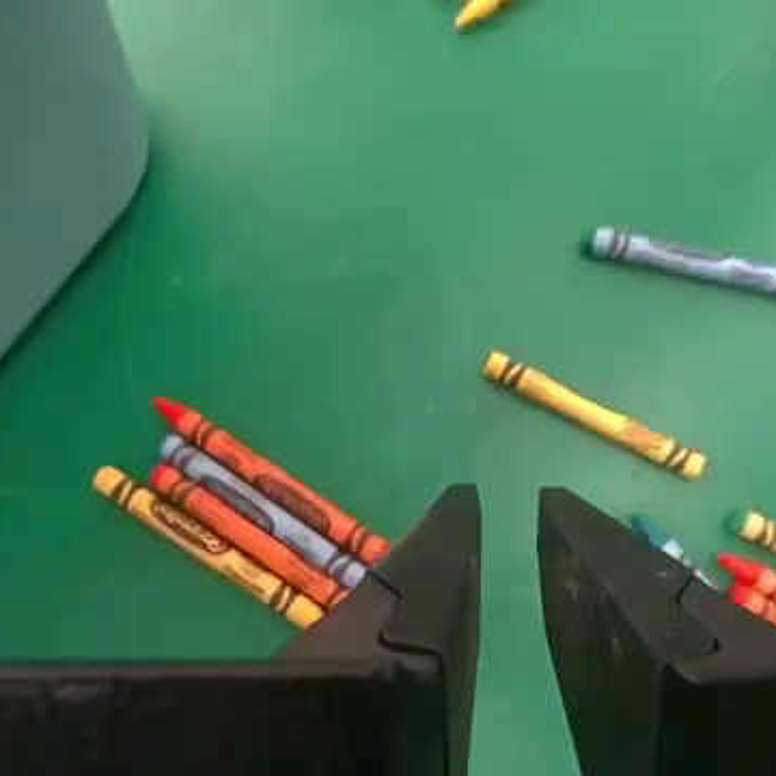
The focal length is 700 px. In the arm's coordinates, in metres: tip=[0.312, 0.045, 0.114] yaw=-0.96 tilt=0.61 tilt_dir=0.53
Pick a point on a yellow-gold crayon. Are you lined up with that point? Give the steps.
Yellow-gold crayon: pixel (766, 531)
Spot straight below the gripper: (462, 547)
Offset right in the image ≈ 0.098 m
Offset up in the image ≈ 0.004 m
Image right, in the arm's axes = (cos(yaw), sin(yaw)) = (cos(-0.96), sin(-0.96)) = (0.574, -0.819)
Image up, in the arm's axes = (-sin(yaw), cos(yaw)) = (0.819, 0.574)
Move = offset right · image right + offset up · image up = 0.098 · (0.574, -0.819) + 0.004 · (0.819, 0.574) = (0.060, -0.078) m
New position = tip + move = (0.312, 0.045) + (0.060, -0.078) = (0.372, -0.033) m
Length of the move = √(0.060² + (-0.078)²) = 0.098 m
Lined up (within 0.02 m)? 0.098 ≥ 0.02, so no
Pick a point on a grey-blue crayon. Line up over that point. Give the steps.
Grey-blue crayon: pixel (617, 246)
Spot straight below the gripper: (462, 547)
Offset right in the image ≈ 0.054 m
Offset up in the image ≈ 0.102 m
Image right, in the arm's axes = (cos(yaw), sin(yaw)) = (cos(-0.96), sin(-0.96)) = (0.574, -0.819)
Image up, in the arm's axes = (-sin(yaw), cos(yaw)) = (0.819, 0.574)
Move = offset right · image right + offset up · image up = 0.054 · (0.574, -0.819) + 0.102 · (0.819, 0.574) = (0.115, 0.014) m
New position = tip + move = (0.312, 0.045) + (0.115, 0.014) = (0.427, 0.059) m
Length of the move = √(0.115² + 0.014²) = 0.116 m
Already lined up (within 0.02 m)? 0.116 ≥ 0.02, so no
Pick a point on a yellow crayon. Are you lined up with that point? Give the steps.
Yellow crayon: pixel (516, 376)
Spot straight below the gripper: (462, 547)
Offset right in the image ≈ 0.018 m
Offset up in the image ≈ 0.056 m
Image right, in the arm's axes = (cos(yaw), sin(yaw)) = (cos(-0.96), sin(-0.96)) = (0.574, -0.819)
Image up, in the arm's axes = (-sin(yaw), cos(yaw)) = (0.819, 0.574)
Move = offset right · image right + offset up · image up = 0.018 · (0.574, -0.819) + 0.056 · (0.819, 0.574) = (0.056, 0.017) m
New position = tip + move = (0.312, 0.045) + (0.056, 0.017) = (0.368, 0.062) m
Length of the move = √(0.056² + 0.017²) = 0.059 m
Lined up (within 0.02 m)? 0.059 ≥ 0.02, so no
